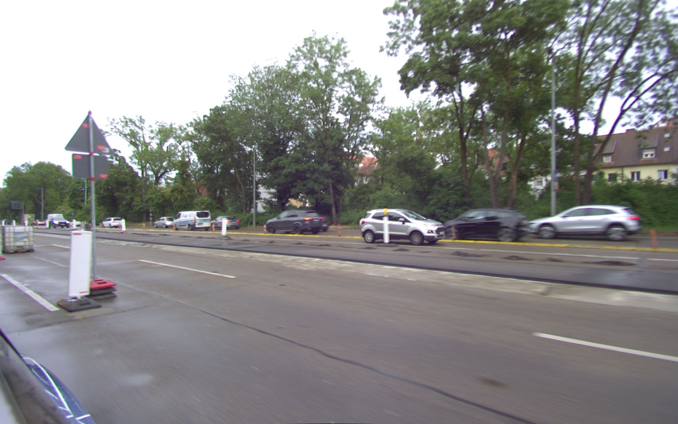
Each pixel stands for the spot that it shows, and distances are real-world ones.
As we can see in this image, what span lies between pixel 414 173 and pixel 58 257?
2229 centimetres

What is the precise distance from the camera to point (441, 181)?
2562 centimetres

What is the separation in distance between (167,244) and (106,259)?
7498mm

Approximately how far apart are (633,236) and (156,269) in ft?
62.1

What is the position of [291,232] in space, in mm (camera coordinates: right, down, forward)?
(-3046, 1496, 25295)

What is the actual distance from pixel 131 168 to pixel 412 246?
53389 millimetres

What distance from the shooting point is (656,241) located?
14.7 m

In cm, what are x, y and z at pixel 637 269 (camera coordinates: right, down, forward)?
(717, 134, 831)

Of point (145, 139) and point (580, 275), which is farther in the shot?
point (145, 139)

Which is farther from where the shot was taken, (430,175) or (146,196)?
(146,196)

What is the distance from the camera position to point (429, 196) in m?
27.9

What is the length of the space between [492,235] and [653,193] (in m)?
12.4

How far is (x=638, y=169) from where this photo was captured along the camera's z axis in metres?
47.9

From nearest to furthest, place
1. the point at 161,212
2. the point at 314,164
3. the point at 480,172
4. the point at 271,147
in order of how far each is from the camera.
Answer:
the point at 480,172 < the point at 314,164 < the point at 271,147 < the point at 161,212

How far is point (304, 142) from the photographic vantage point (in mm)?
37585

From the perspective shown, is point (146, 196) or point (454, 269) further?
point (146, 196)

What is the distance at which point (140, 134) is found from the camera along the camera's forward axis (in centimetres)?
5513

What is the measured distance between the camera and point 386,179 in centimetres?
3804

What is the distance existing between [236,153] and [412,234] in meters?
32.2

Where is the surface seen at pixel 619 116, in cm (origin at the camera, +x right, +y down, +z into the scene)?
(1644, -531, 2028)

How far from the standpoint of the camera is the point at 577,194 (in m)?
22.8

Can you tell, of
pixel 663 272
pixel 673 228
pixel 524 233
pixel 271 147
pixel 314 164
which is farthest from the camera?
pixel 271 147

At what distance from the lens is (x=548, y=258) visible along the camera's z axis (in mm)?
10425
